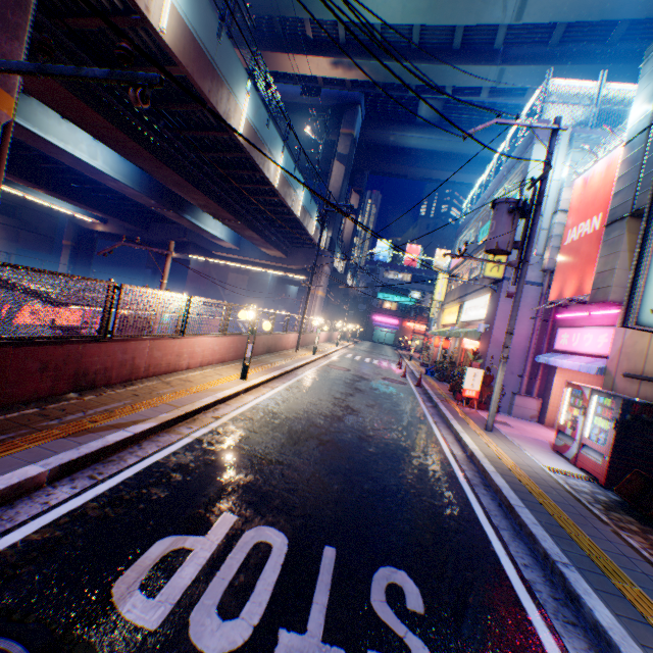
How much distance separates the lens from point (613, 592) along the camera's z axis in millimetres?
3809

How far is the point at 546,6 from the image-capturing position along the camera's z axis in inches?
756

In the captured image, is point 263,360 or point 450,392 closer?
point 263,360

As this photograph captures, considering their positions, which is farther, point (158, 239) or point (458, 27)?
point (158, 239)

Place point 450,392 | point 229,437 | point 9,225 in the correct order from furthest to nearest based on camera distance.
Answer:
1. point 9,225
2. point 450,392
3. point 229,437

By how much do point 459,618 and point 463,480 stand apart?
147 inches

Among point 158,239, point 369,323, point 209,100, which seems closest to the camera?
point 209,100

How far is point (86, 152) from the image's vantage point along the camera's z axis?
55.4 feet

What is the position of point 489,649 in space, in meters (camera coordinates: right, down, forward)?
(1.48, 2.94, 2.97)

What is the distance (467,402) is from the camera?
47.5 feet

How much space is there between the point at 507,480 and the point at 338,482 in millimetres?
3658

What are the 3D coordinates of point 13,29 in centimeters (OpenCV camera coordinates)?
(-529, -503, 552)

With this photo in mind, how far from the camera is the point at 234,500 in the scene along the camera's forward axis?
4.38 meters

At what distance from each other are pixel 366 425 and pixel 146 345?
6003 millimetres

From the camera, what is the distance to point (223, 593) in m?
2.98

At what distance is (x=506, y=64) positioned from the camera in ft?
78.0

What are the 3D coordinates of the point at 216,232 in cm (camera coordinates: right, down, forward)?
(-1015, -874, 3022)

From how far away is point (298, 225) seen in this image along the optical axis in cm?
2761

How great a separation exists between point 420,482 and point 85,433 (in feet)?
18.7

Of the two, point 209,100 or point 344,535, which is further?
point 209,100

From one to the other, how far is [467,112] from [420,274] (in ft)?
107

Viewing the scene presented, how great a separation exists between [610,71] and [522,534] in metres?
31.7

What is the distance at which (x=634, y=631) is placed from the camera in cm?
328
